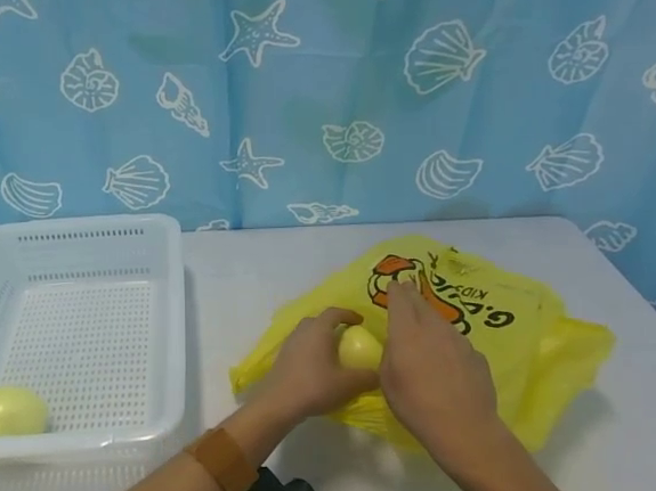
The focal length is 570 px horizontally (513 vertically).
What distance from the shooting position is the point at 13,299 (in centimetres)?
67.7

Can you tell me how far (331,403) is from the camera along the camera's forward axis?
0.513 m

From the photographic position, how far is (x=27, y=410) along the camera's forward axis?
1.717 feet

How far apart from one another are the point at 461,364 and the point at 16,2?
601 millimetres

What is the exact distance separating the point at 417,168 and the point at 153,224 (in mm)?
381

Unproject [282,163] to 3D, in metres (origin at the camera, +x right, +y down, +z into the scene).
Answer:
(-0.064, -0.129, 0.803)

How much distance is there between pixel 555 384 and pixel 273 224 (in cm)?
43.8

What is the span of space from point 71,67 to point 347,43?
0.342 metres

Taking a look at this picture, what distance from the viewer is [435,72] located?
0.739m

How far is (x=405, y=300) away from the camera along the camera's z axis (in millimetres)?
518

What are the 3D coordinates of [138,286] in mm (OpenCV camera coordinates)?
(-254, 63, 738)

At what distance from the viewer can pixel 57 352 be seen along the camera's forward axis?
25.12 inches

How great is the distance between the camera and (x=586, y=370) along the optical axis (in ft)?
2.012

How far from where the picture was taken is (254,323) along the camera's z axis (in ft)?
2.465

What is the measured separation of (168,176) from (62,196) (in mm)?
159

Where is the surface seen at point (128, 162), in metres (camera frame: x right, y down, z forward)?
(-0.276, -0.127, 0.747)

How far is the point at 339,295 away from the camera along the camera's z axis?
2.086ft
